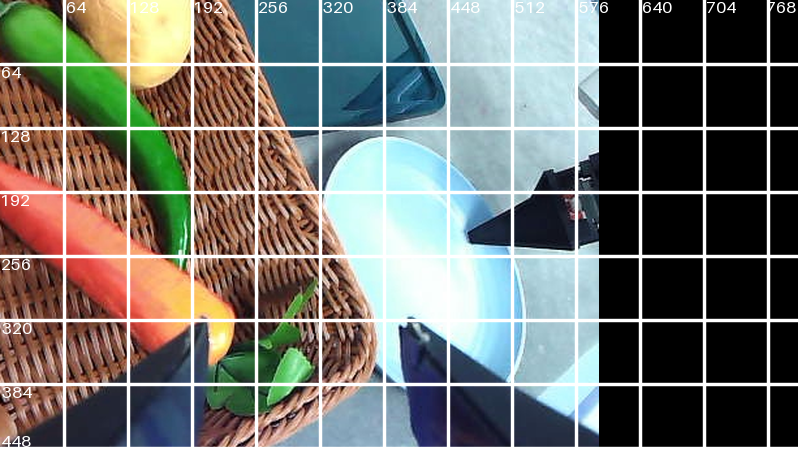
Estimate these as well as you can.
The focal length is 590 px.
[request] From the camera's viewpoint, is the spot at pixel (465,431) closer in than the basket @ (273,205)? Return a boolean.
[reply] True
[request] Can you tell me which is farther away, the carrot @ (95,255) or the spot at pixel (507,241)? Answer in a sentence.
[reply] From the camera's viewpoint, the farther of the carrot @ (95,255) and the spot at pixel (507,241) is the spot at pixel (507,241).
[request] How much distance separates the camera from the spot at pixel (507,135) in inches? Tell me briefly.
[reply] The depth of the spot at pixel (507,135) is 24.2 inches.
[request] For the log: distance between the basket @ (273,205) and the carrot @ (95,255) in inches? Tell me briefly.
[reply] Straight-line distance, the basket @ (273,205) to the carrot @ (95,255): 4.0 inches.
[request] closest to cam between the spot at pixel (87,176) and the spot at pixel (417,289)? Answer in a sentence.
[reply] Of the spot at pixel (87,176) and the spot at pixel (417,289), nearest the camera position is the spot at pixel (87,176).
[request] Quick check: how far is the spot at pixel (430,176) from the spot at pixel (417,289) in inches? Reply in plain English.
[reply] Straight-line distance, the spot at pixel (430,176) to the spot at pixel (417,289): 4.1 inches.
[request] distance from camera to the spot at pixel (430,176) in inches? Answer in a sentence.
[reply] Along the camera's viewing axis, the spot at pixel (430,176) is 19.2 inches out.
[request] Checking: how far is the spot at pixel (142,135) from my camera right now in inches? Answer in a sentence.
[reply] Relative to the camera, the spot at pixel (142,135) sits at a depth of 11.9 inches.
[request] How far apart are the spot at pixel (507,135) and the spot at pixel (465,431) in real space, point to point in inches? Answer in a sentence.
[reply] Taking depth into account, the spot at pixel (507,135) and the spot at pixel (465,431) are 22.9 inches apart.
